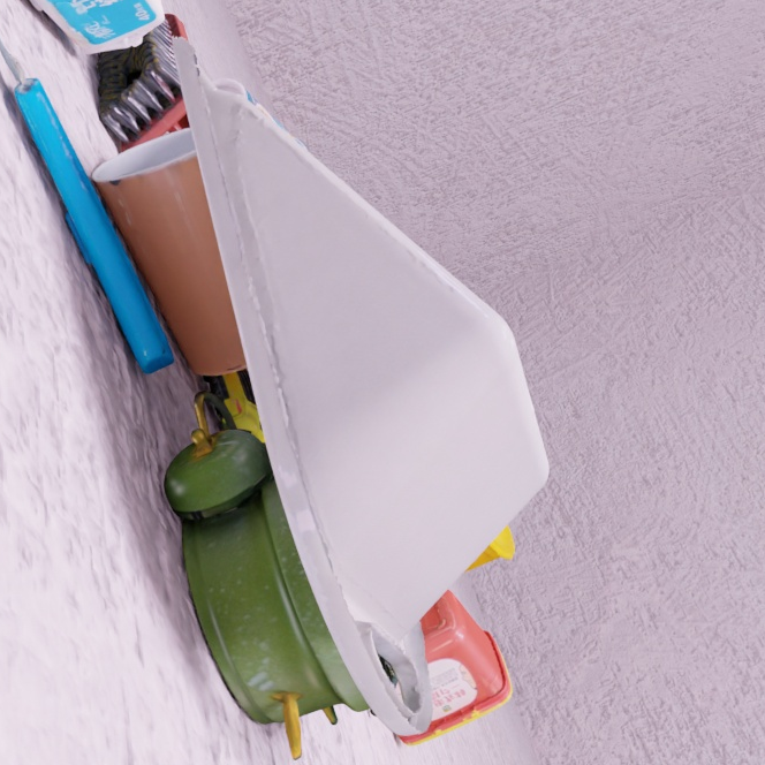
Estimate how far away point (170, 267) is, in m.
0.535
